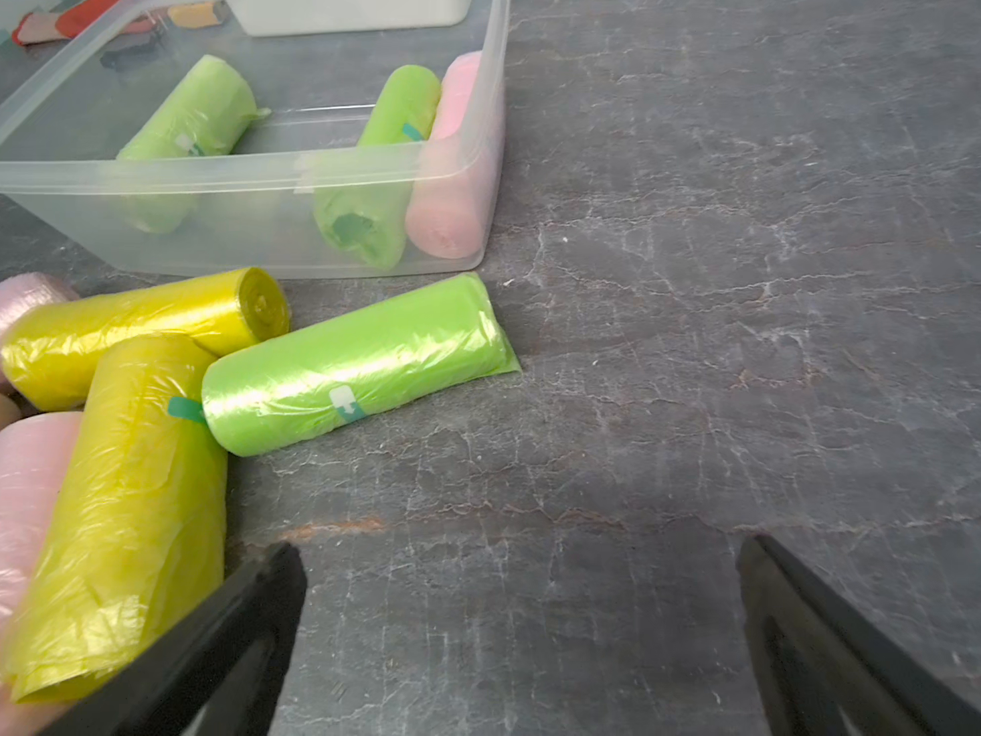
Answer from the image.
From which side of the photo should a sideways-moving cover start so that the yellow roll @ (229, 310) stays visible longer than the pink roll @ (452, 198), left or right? Right.
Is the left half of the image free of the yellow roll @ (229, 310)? No.
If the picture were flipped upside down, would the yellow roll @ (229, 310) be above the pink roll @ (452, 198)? Yes.
